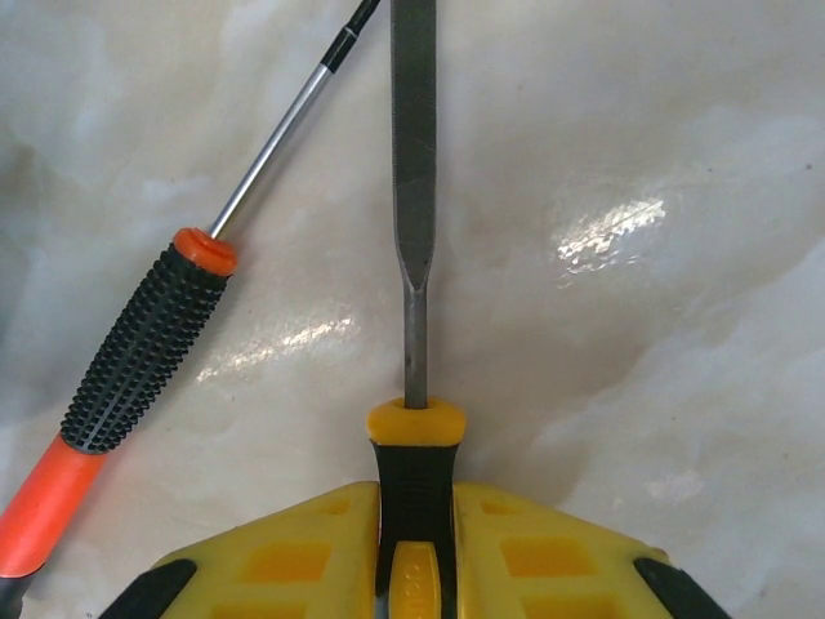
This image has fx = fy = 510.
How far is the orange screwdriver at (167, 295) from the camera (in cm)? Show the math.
Real size: about 1.2 cm
Opposite edges: (143, 279), (206, 320)
Size in pixels = sqrt((206 - 143)^2 + (320 - 279)^2) = 75 px
Distance = focal length * real size / size in pixels = 510 * 1.2 / 75 = 8.2 cm
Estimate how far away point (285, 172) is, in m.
0.09
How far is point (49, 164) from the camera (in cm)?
9.6
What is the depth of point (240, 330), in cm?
9.7
